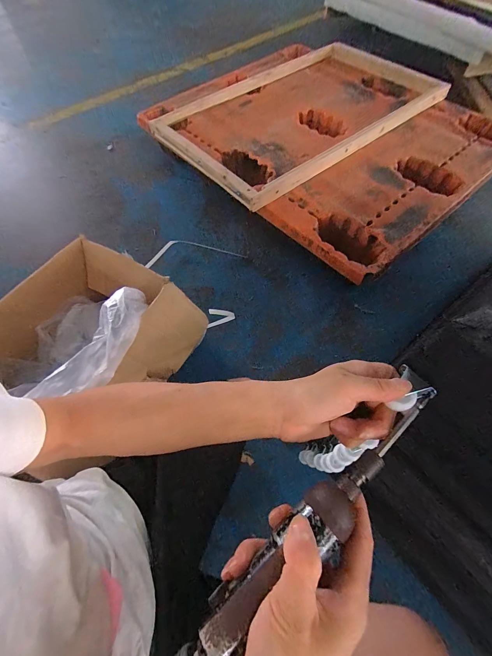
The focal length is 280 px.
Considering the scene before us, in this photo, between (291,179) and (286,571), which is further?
(291,179)

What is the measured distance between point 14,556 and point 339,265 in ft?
2.689

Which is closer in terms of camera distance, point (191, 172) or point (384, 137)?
point (384, 137)

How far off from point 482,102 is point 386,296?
4.938 feet

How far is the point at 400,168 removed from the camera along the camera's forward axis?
1.003m

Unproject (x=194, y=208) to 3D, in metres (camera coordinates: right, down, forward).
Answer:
(-0.206, -0.475, 1.124)

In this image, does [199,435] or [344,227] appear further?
[344,227]

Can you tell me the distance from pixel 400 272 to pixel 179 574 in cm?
84.6

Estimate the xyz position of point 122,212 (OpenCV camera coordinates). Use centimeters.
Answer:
(-52.9, -49.4, 121.2)

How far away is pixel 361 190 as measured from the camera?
907mm

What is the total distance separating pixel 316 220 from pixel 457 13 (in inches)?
70.51

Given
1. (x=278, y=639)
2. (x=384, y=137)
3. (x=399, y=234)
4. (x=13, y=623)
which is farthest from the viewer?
(x=384, y=137)

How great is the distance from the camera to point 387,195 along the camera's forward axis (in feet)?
2.916

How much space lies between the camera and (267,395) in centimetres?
26.2

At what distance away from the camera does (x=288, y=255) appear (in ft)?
3.205

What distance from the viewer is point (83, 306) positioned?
76.9 cm

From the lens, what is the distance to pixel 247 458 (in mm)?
690

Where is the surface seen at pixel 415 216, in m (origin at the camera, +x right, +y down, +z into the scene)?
(0.503, -0.332, 0.841)

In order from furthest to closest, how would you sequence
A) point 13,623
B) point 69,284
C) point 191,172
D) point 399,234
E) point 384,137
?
point 191,172
point 384,137
point 399,234
point 69,284
point 13,623

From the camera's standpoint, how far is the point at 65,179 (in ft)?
4.106

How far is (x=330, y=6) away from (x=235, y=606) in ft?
9.005

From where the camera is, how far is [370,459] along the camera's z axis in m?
0.239

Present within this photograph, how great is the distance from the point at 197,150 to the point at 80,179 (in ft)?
1.990
